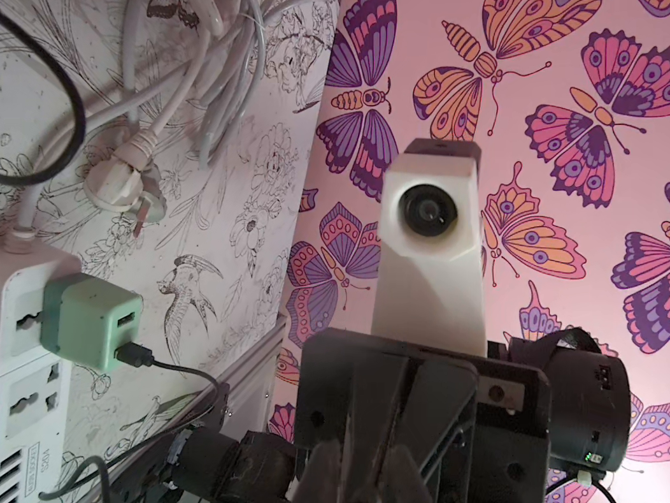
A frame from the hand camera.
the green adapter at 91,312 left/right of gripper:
left
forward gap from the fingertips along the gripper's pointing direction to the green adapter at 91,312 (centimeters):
12.7
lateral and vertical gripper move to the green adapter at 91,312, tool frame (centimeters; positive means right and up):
(-15.0, -5.7)
